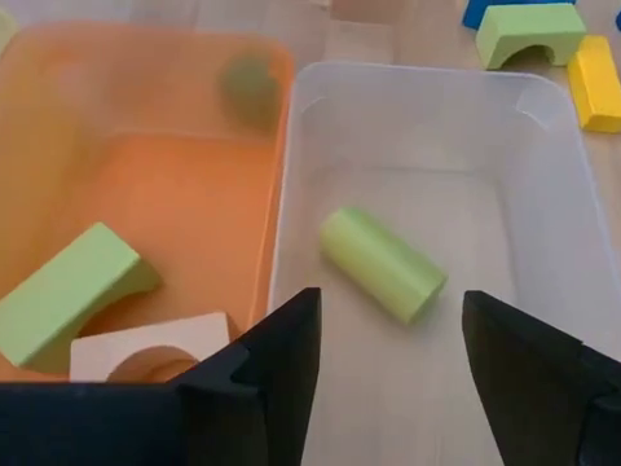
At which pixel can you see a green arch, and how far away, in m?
[62,307], 0.177 m

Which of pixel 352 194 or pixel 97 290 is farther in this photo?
pixel 352 194

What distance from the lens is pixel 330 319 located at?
8.04 inches

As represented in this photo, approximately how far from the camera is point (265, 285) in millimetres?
151

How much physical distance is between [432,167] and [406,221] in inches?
1.62

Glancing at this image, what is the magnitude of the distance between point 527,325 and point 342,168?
177 millimetres

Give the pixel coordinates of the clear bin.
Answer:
(573, 246)

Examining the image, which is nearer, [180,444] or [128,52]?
[180,444]

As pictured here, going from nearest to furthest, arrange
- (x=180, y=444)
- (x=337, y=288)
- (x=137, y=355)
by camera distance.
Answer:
(x=180, y=444)
(x=137, y=355)
(x=337, y=288)

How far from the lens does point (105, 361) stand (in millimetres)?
167

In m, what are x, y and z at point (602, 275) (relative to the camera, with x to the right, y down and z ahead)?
(0.109, 0.016, 0.147)

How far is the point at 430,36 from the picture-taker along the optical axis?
11.71 inches

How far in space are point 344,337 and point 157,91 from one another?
16.3 centimetres

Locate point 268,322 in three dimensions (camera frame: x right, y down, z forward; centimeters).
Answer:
(-0.8, 1.8, 8.4)

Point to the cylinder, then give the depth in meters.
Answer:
[382,264], 0.192 meters

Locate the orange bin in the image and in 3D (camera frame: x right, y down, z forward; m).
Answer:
(56, 78), at (-0.125, -0.076, 0.216)

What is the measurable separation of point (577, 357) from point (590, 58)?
27.9 cm

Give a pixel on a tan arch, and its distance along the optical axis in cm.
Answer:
[146,369], 18.4 cm

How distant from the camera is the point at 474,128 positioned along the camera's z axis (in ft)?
0.71

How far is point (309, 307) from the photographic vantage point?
0.301 ft

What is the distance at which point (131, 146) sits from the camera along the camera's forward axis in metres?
0.25

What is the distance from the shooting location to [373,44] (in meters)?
0.29
